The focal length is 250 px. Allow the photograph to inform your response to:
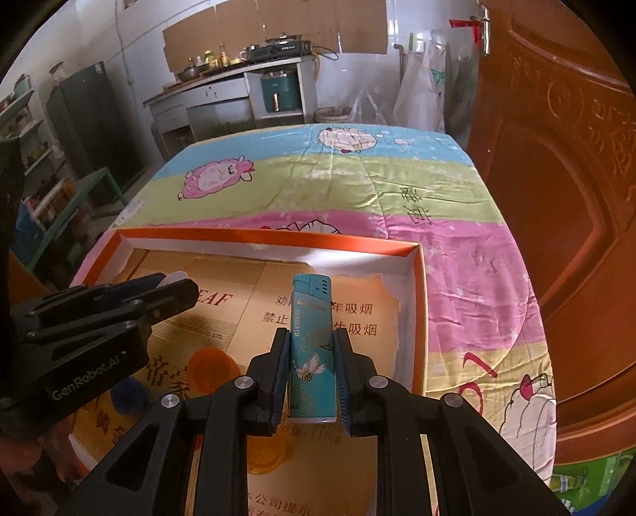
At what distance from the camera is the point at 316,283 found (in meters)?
0.14

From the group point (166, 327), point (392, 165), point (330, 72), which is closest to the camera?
point (166, 327)

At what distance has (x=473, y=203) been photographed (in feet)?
0.72

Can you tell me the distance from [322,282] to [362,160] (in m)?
0.21

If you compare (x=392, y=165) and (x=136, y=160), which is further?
(x=136, y=160)

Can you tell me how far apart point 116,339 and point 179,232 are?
144mm

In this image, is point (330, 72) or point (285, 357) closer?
point (285, 357)

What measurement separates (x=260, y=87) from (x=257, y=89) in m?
0.03

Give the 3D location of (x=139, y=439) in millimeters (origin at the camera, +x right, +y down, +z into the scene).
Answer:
(-50, 49, 45)

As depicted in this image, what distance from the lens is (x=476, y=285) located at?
0.16 meters

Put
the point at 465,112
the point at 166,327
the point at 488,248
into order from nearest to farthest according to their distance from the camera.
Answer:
1. the point at 166,327
2. the point at 488,248
3. the point at 465,112

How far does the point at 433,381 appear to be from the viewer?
126 millimetres

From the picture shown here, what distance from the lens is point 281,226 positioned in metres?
0.22

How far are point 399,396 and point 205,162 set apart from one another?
41.3cm

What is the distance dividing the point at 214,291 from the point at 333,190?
15.6 centimetres

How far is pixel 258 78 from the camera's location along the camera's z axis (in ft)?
3.73

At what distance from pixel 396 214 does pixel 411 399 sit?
0.18m

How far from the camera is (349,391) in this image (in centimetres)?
7.7

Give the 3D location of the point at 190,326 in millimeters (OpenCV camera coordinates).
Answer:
(-89, 39, 158)

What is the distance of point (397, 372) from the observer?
0.409 ft

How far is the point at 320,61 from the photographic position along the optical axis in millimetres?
1236

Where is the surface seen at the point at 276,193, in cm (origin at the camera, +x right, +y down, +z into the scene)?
(-4.0, -8.5, 25.3)

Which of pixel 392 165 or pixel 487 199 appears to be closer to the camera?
pixel 487 199
